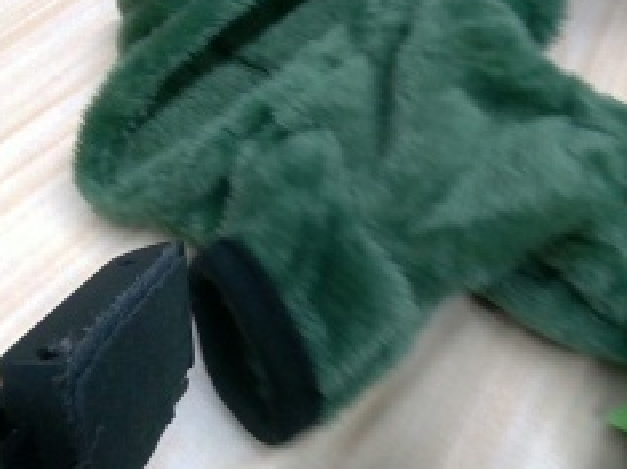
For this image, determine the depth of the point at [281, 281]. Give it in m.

roughly 0.129 m

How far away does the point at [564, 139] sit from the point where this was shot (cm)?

roughly 14.6 cm

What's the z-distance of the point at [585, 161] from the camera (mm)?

roughly 141 mm

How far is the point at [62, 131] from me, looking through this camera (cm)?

roughly 20.1 cm

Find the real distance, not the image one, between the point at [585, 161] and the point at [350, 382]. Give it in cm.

roughly 8.1 cm

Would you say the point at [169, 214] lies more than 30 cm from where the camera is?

no

